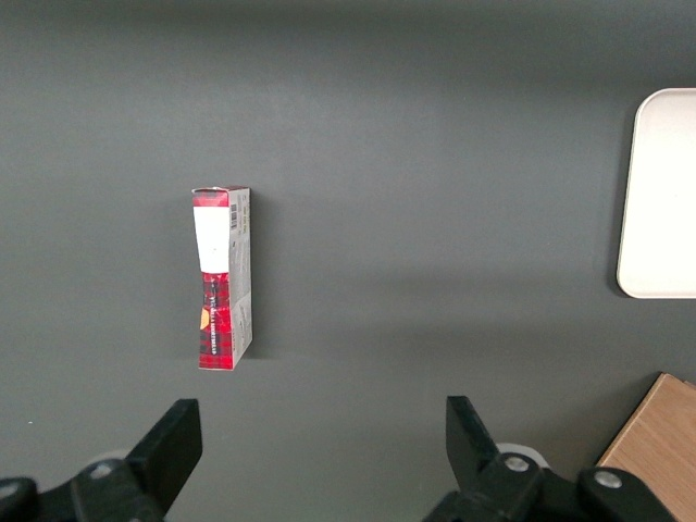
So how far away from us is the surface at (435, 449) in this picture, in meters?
Roughly 0.617 meters.
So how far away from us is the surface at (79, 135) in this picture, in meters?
Roughly 0.508 meters.
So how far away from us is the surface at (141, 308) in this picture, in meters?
Roughly 0.552 meters.
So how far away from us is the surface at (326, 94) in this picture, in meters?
Roughly 0.505 meters.
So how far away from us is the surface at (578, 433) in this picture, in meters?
Roughly 0.599 meters.
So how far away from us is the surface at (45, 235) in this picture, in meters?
Roughly 0.530 meters.
